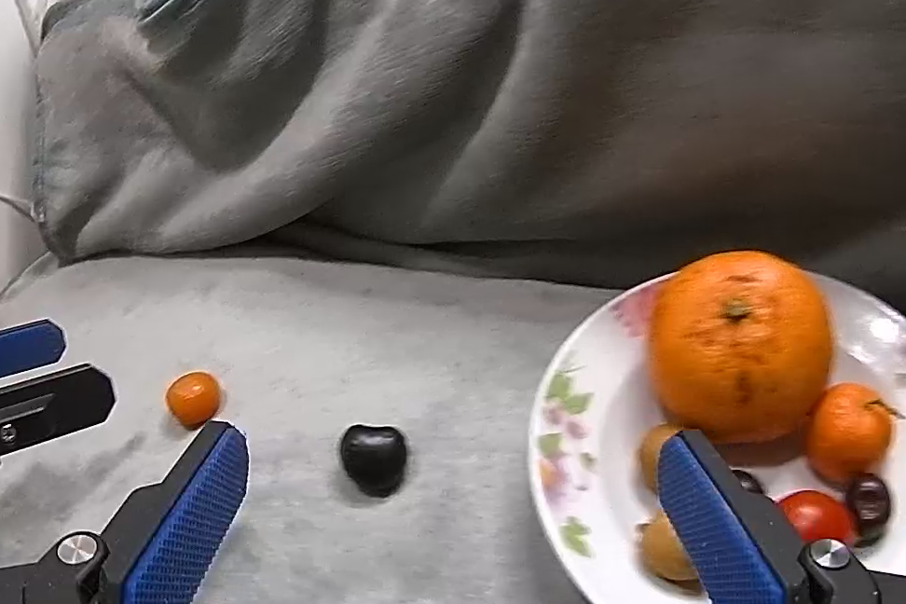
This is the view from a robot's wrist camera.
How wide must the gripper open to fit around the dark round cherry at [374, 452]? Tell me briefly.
About 2.6 centimeters across.
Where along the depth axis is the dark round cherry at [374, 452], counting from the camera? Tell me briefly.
That's 21.3 centimeters.
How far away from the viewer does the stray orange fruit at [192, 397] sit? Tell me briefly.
I'd estimate 25.2 centimeters.
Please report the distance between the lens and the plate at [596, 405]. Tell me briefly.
Depth: 21.1 centimeters.
